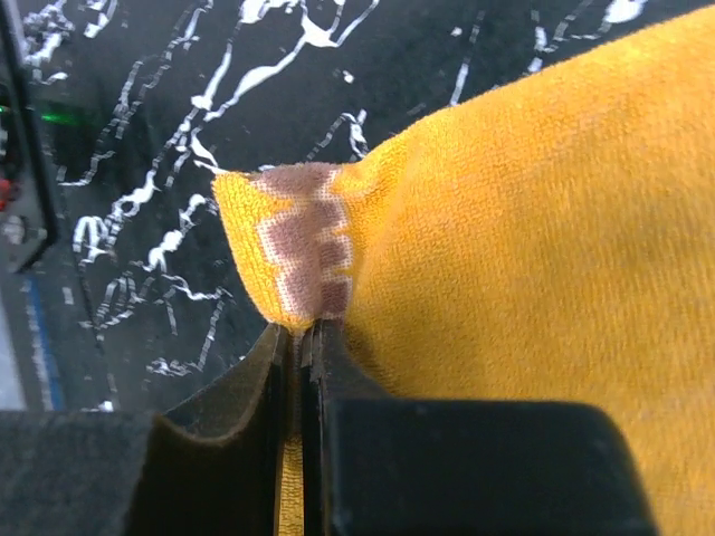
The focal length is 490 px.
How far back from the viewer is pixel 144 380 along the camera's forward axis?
0.810 feet

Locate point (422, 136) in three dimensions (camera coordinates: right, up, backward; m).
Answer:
(0.018, 0.036, -0.134)

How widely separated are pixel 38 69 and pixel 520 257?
33.5 cm

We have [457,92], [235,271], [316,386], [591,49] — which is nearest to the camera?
[316,386]

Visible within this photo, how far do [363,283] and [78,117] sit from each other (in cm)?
23.3

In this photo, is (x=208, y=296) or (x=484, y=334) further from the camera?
(x=208, y=296)

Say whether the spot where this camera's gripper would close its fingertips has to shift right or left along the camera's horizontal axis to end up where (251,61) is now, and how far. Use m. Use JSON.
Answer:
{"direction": "left", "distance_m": 0.025}

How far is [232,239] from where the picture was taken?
13.8 cm

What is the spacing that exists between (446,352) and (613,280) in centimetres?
4.4

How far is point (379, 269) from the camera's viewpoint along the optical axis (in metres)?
0.140

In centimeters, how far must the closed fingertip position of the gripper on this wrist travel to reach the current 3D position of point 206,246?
8.8

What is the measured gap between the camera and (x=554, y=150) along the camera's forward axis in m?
0.117

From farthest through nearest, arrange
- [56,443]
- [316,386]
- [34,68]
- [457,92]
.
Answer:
[34,68] → [457,92] → [316,386] → [56,443]

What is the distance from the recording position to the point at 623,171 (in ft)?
0.361

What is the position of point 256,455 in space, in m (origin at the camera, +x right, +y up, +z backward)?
(-0.014, -0.026, -0.067)

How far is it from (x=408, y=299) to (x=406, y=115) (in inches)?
2.41

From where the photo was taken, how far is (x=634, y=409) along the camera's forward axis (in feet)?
0.365

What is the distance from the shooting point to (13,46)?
32.6cm

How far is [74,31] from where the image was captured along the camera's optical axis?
0.275 metres

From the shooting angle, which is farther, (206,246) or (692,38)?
(206,246)

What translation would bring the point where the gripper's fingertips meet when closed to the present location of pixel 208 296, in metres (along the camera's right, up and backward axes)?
(-0.050, 0.006, -0.067)

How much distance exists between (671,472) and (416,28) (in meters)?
0.137

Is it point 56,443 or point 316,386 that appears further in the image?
point 316,386

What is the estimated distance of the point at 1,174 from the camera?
32.1 centimetres

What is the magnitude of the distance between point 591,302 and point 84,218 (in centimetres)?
27.3

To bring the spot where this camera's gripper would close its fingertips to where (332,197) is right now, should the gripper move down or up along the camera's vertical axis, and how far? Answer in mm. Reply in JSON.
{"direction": "up", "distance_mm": 39}

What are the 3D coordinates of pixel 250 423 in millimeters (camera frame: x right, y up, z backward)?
(-15, -22, -68)
